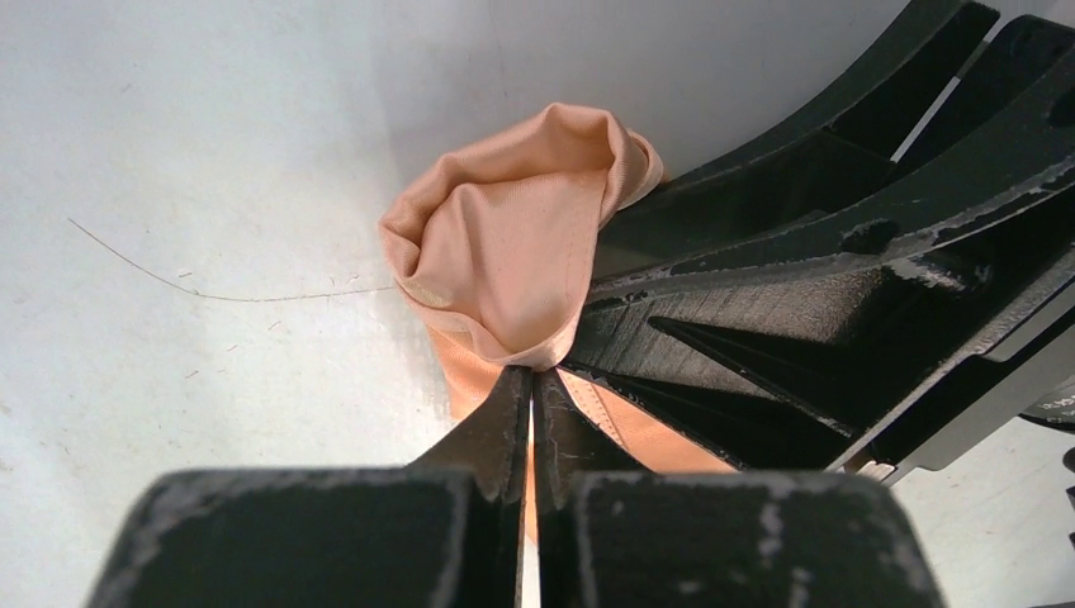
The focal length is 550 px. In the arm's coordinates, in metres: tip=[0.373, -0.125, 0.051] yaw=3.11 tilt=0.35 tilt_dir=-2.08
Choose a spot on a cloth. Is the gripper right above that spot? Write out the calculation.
Cloth: at (491, 227)
Where the gripper would land: (516, 296)
Offset right in the picture ~ -0.008 m
Offset up in the picture ~ 0.036 m
Picture right, in the arm's axes = (cos(yaw), sin(yaw)) = (cos(3.11), sin(3.11)) = (-1.000, 0.032)
Picture up, in the arm's axes = (-sin(yaw), cos(yaw)) = (-0.032, -1.000)
Move = offset right * picture right + offset up * picture up = -0.008 * (-1.000, 0.032) + 0.036 * (-0.032, -1.000) = (0.007, -0.036) m
Target = tip + move = (0.373, -0.125) + (0.007, -0.036) = (0.380, -0.161) m
Length of the move = sqrt(0.007**2 + (-0.036)**2) = 0.037 m
Lined up (within 0.02 m)? 0.037 >= 0.02, so no
